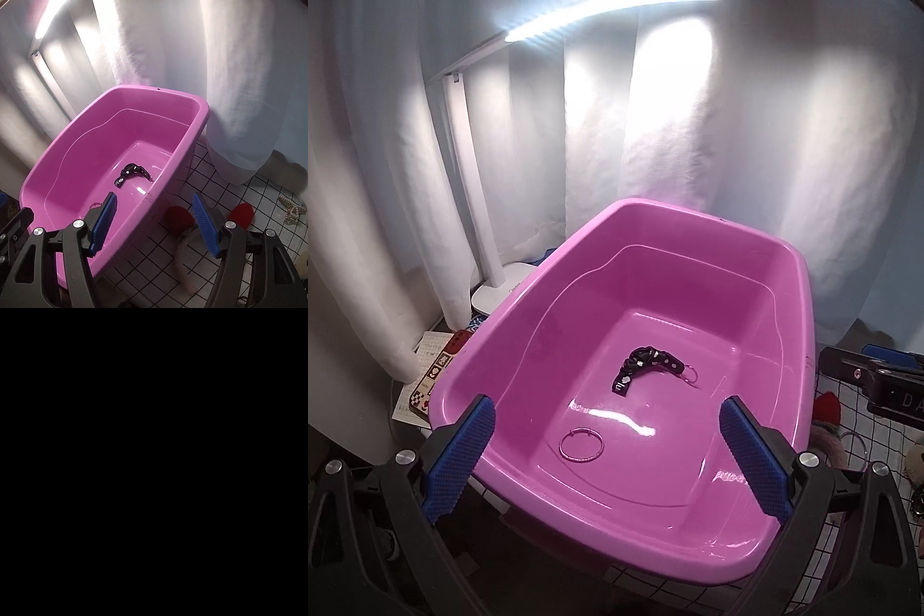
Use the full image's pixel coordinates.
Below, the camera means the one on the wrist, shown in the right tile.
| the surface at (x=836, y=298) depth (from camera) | 11.8 in |
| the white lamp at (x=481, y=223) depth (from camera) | 16.2 in |
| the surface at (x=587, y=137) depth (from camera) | 15.1 in |
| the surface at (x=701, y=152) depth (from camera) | 11.6 in |
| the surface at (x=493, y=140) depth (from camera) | 13.6 in |
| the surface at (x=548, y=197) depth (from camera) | 20.5 in |
